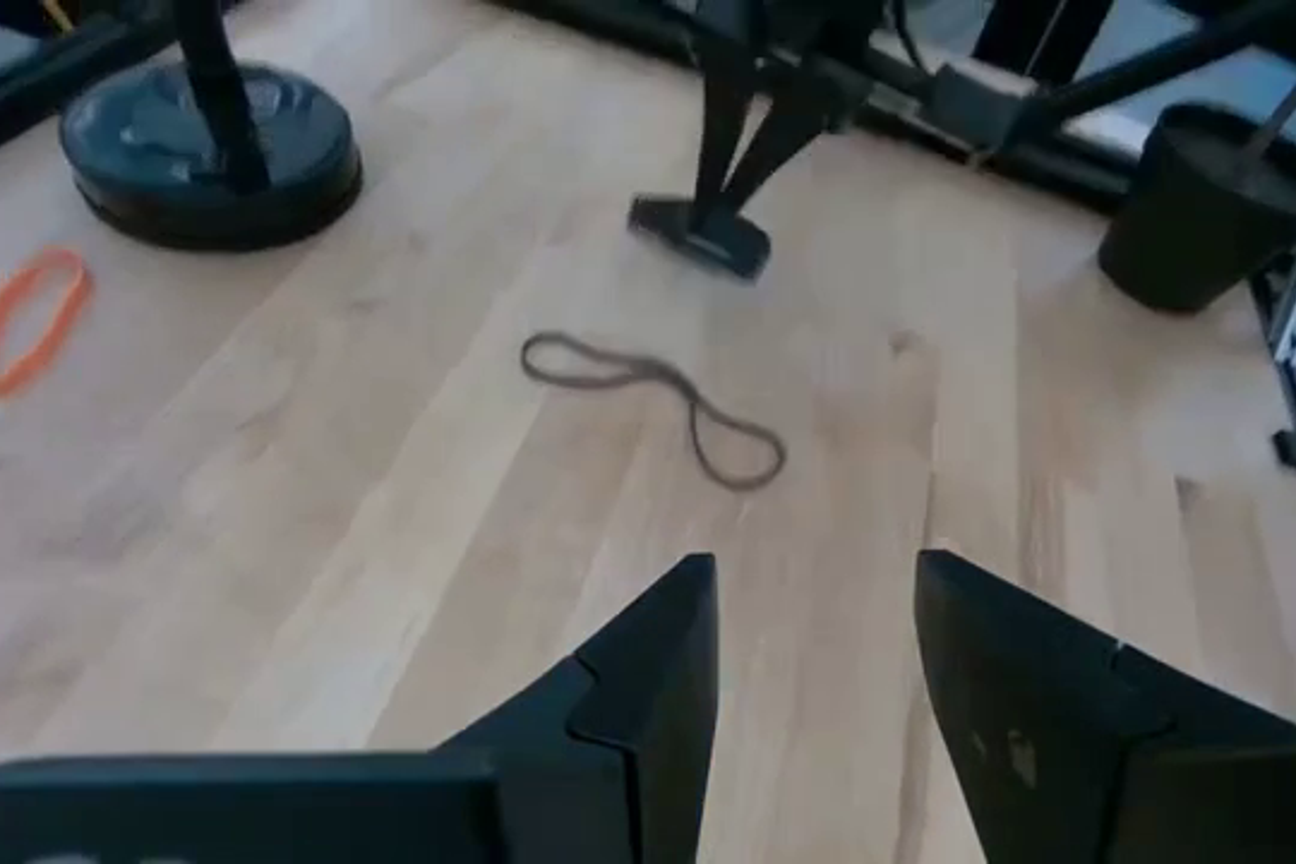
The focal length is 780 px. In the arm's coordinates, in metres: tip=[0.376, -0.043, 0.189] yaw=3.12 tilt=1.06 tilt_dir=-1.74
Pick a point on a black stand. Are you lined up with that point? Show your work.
Black stand: at (212, 157)
Going straight down, the gripper lands: below the image
Error right in the image ≈ -0.231 m
Error up in the image ≈ 0.286 m
Image right, in the arm's axes = (cos(yaw), sin(yaw)) = (cos(3.12), sin(3.12)) = (-1.000, 0.022)
Image up, in the arm's axes = (-sin(yaw), cos(yaw)) = (-0.022, -1.000)
Move = error right * image right + error up * image up = -0.231 * (-1.000, 0.022) + 0.286 * (-0.022, -1.000) = (0.225, -0.291) m
Target = tip + move = (0.376, -0.043) + (0.225, -0.291) = (0.601, -0.334) m
Length of the move = sqrt(0.225^2 + (-0.291)^2) = 0.368 m
Lined up (within 0.02 m)? 0.368 >= 0.02, so no
